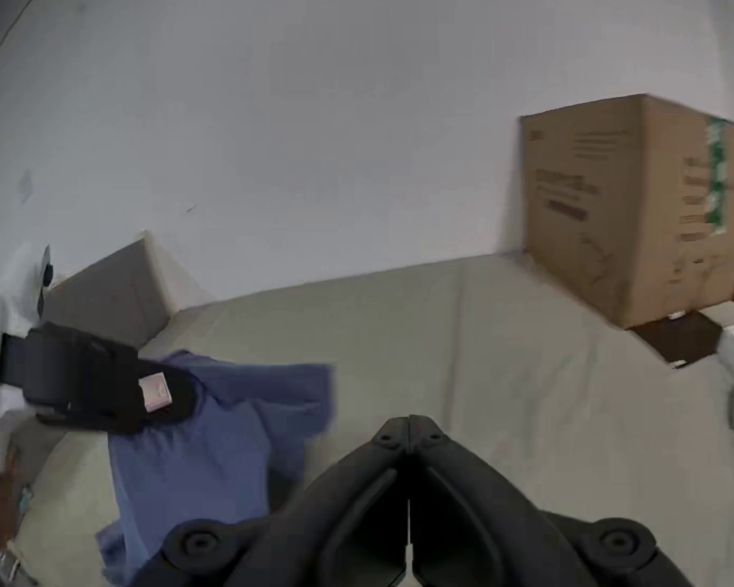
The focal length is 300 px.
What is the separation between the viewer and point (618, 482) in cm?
24.1

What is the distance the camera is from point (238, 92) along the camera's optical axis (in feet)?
2.825

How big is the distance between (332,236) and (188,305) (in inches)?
29.34

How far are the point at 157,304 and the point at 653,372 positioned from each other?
62.52 inches

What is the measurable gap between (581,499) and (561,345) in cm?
33.6

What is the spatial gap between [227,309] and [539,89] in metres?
1.385

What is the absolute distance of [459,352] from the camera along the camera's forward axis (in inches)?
22.71

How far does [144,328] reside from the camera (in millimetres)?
998

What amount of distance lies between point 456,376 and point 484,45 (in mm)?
1034

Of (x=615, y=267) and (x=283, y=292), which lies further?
(x=283, y=292)

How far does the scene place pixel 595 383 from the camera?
1.315 ft

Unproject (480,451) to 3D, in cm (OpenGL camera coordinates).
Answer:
(15.3, -22.3, -36.4)

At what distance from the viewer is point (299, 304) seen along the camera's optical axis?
96.9cm

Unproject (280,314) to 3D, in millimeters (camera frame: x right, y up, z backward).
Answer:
(-273, -65, -932)

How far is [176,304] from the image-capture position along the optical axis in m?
1.222

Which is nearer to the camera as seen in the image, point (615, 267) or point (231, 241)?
point (615, 267)

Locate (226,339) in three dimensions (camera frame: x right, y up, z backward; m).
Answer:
(-0.422, -0.135, -0.845)

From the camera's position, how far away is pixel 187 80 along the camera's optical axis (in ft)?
2.735

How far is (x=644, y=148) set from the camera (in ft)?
1.113

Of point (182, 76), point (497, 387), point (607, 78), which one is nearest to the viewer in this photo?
point (497, 387)

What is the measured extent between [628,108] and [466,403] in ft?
2.068

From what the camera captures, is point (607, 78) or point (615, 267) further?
point (607, 78)

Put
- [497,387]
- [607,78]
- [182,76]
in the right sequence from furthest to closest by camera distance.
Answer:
1. [182,76]
2. [607,78]
3. [497,387]
